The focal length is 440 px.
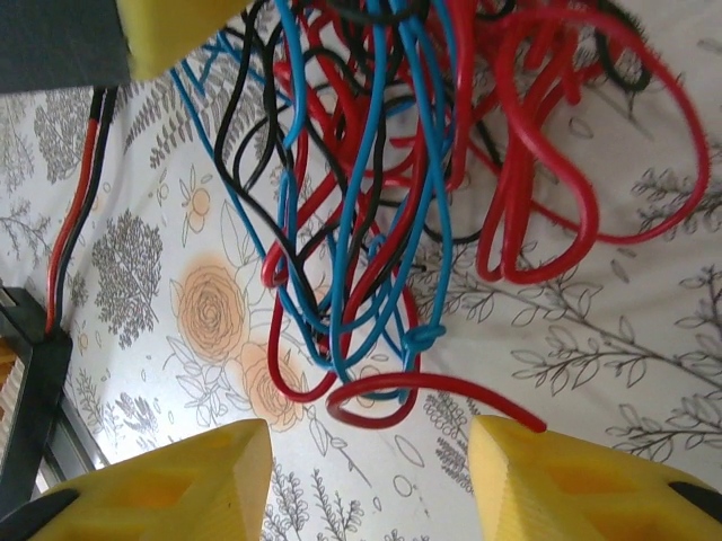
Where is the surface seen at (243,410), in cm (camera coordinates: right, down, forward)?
(-4.5, 5.3, 16.4)

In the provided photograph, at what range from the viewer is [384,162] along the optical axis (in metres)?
0.129

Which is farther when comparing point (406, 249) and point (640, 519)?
point (406, 249)

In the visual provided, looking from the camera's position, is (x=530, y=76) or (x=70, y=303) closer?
(x=530, y=76)

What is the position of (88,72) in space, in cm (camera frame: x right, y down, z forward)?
(-5.1, -3.7, 8.1)

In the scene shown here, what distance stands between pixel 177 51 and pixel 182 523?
0.262ft

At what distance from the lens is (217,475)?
6.7 cm

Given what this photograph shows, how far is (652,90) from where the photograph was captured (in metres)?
0.095

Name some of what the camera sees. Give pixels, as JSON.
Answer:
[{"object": "hanging cables", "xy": [372, 169]}]

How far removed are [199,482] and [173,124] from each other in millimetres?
157

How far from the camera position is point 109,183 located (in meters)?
0.207

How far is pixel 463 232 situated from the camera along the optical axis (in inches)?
4.65

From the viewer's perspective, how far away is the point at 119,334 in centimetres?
20.7

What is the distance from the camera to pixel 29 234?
253 mm

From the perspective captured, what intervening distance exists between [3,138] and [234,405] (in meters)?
0.238

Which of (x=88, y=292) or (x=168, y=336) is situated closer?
(x=168, y=336)

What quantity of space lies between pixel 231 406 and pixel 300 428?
0.034 metres

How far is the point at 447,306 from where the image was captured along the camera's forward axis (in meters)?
0.121
